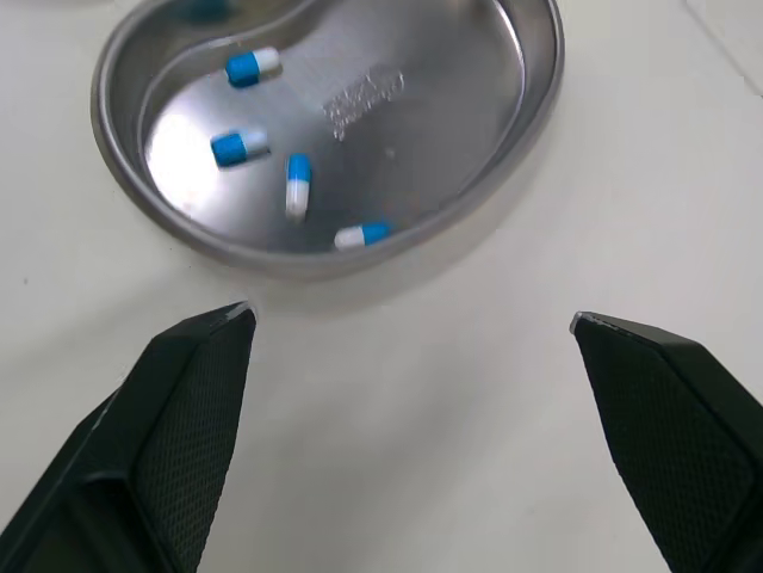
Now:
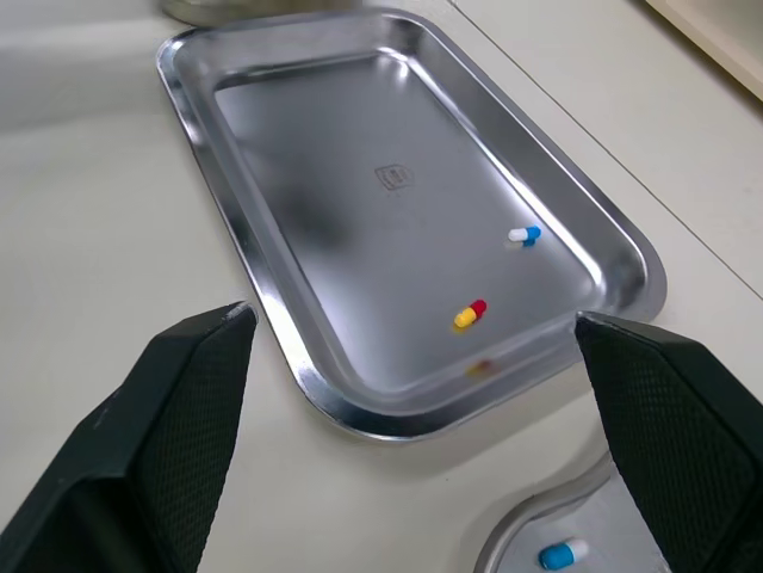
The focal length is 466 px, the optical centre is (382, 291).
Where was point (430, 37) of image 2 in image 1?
out of view
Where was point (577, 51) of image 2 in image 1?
out of view
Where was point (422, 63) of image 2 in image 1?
out of view
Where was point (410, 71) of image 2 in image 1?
out of view
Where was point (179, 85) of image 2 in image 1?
out of view
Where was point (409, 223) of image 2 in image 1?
out of view
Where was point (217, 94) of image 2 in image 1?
out of view
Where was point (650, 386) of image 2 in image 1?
on the gripper
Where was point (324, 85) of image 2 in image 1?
out of view
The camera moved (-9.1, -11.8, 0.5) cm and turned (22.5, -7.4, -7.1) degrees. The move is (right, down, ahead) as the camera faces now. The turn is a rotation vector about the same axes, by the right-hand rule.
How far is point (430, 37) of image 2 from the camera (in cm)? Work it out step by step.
In image 1: out of view, so can't triangulate
Estimated depth ≈ 34.7 cm
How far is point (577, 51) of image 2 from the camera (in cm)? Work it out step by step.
In image 1: out of view, so can't triangulate
Estimated depth ≈ 41.3 cm
